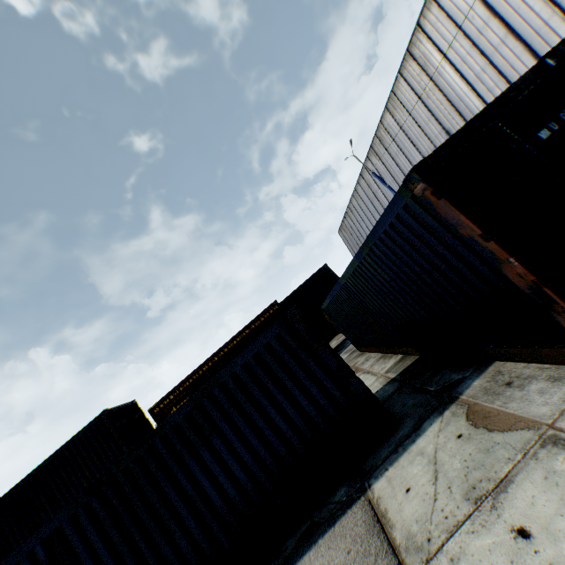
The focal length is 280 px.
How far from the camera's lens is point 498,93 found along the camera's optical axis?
14.3 meters

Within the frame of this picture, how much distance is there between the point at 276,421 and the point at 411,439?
240 centimetres

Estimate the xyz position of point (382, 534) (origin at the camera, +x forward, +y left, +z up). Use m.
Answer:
(3.45, -1.22, -3.08)

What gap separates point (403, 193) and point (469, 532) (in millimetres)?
3739

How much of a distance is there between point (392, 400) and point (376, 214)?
28380 millimetres

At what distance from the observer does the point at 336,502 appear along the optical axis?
475 cm

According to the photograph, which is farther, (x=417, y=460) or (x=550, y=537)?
(x=417, y=460)

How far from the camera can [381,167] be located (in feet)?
86.9

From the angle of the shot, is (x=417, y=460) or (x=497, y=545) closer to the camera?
(x=497, y=545)

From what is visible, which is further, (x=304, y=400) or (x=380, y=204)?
(x=380, y=204)

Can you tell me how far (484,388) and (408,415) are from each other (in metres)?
1.56

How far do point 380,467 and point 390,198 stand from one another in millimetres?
27121

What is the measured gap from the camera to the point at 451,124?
17578 mm

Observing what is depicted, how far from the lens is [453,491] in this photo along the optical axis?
10.5 feet

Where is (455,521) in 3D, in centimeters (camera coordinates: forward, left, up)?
(289, -176, -244)

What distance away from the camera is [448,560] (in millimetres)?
2615

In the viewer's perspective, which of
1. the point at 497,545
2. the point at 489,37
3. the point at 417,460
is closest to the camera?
the point at 497,545

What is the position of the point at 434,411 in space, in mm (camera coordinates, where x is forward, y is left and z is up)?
(4828, -2603, -2210)

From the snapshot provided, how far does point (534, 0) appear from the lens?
37.5 feet

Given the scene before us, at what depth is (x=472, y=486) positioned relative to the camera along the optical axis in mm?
3068

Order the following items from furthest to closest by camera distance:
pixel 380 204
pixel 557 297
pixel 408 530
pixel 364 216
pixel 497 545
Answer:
pixel 364 216
pixel 380 204
pixel 408 530
pixel 557 297
pixel 497 545

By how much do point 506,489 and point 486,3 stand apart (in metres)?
19.4

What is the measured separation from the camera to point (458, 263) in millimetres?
3877
